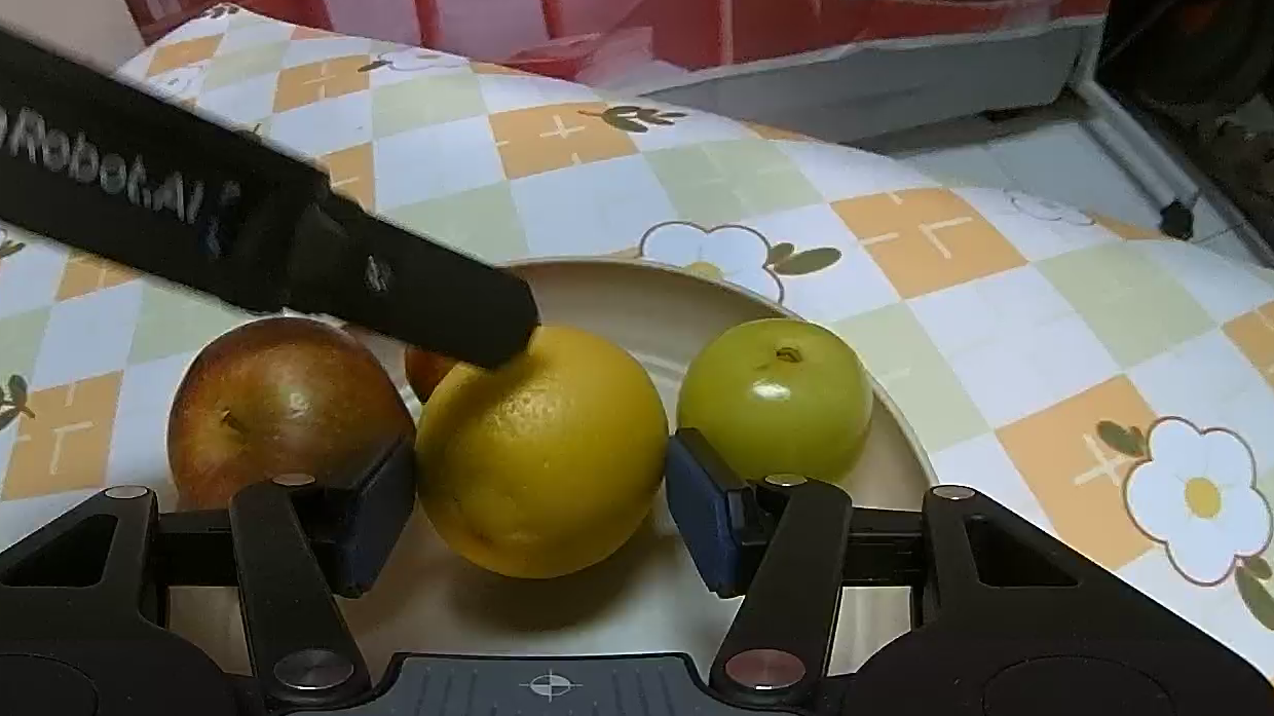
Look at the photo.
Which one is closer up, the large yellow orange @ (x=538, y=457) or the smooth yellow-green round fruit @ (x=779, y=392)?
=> The large yellow orange
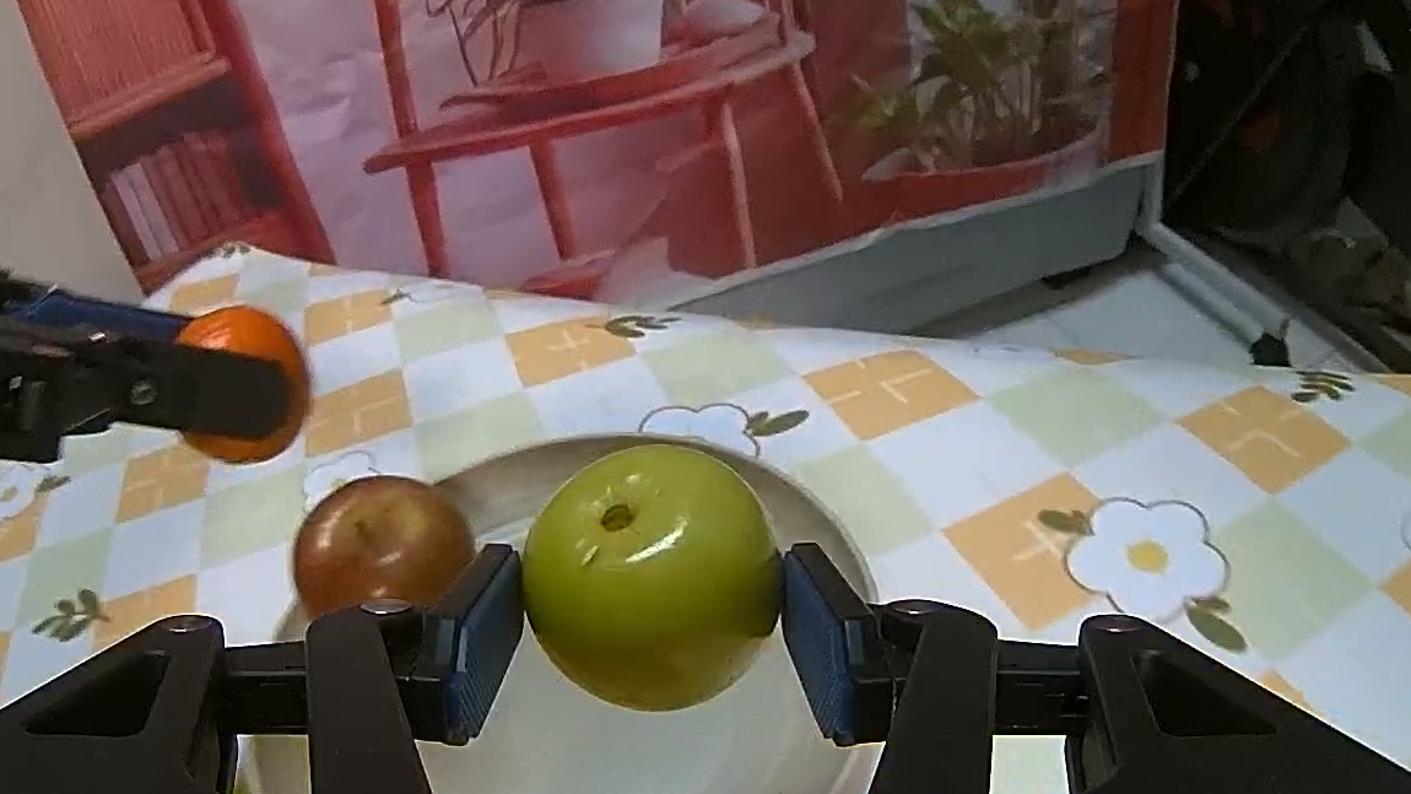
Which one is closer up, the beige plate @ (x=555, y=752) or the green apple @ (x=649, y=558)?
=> The green apple
